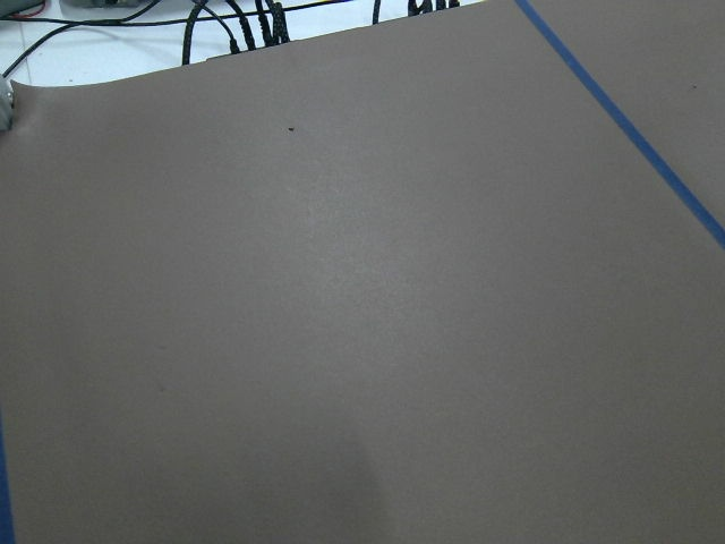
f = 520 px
### Say whether pixel (500, 145) is located less than 10 inches from the camera that shot this.
No.

### What is the distance between the camera and pixel (308, 61), in inches?
14.5 inches.

### what is distance of pixel (691, 107) to the camera
In inches, please.
14.7 inches.

### Estimate how far from the lens pixel (159, 392) is. In inches, please.
9.7 inches.

